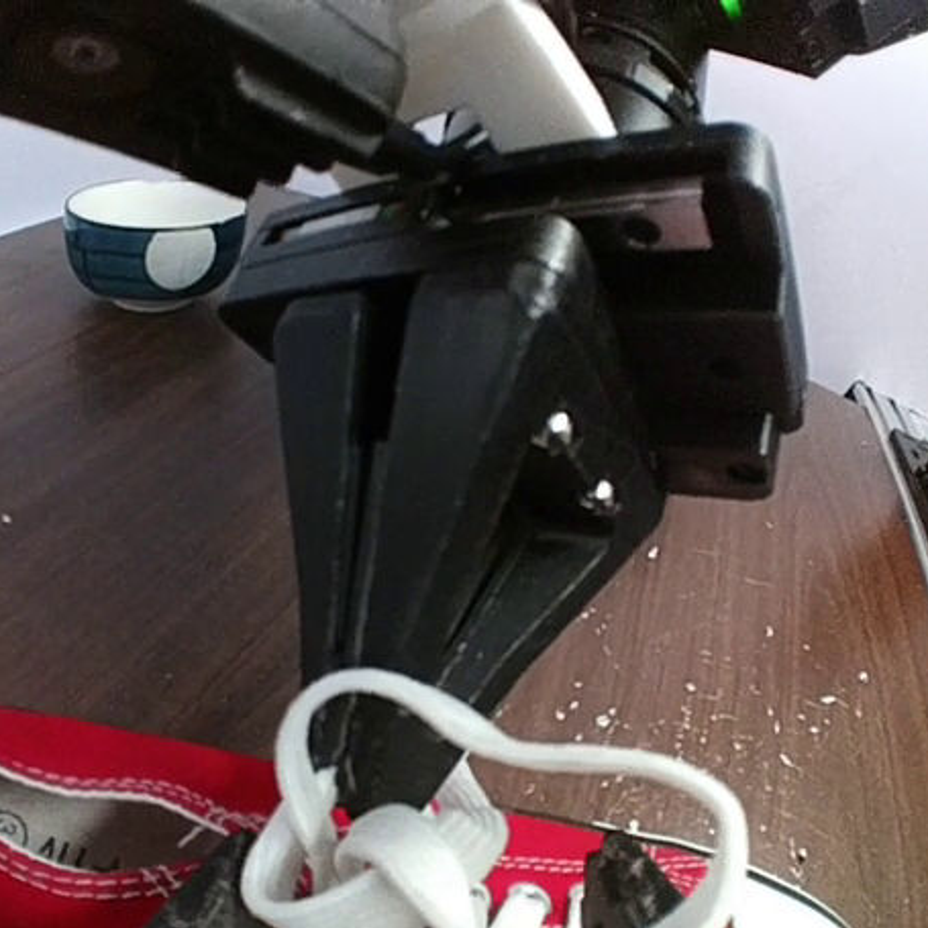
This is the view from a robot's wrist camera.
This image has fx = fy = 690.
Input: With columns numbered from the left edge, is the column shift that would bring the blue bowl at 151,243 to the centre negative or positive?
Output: positive
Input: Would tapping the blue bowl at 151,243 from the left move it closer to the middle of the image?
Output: yes
